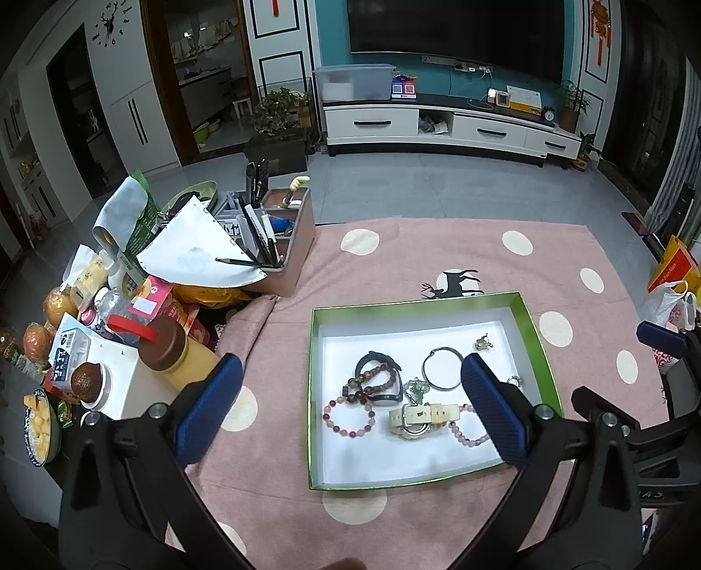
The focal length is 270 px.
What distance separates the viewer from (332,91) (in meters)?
1.376

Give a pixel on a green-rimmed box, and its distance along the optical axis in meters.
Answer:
(421, 305), 0.319 meters

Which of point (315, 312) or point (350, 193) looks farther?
point (350, 193)

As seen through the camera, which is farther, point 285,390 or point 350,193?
point 350,193

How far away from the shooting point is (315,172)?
5.305ft

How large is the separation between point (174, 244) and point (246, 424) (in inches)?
11.68

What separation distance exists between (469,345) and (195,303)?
399 mm

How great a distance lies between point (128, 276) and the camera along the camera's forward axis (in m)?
0.386

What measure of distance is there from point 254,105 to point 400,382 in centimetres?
212.2

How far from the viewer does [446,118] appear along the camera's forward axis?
5.037ft

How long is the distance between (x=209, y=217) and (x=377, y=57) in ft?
5.899

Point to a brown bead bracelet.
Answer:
(373, 386)

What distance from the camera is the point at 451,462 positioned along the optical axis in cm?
24.7

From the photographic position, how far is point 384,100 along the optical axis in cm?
142.5

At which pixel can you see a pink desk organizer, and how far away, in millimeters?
[283,242], 405 millimeters

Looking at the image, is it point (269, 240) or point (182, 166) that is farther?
point (182, 166)

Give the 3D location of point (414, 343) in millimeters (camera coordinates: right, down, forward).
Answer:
(87, 90, 354)

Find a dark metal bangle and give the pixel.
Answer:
[443, 368]

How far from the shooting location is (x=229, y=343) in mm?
359

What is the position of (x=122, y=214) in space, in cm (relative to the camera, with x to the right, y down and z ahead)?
(-38.6, -10.9, 32.6)

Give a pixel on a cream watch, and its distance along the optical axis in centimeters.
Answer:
(421, 419), 23.9 centimeters

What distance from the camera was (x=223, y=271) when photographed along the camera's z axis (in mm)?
348
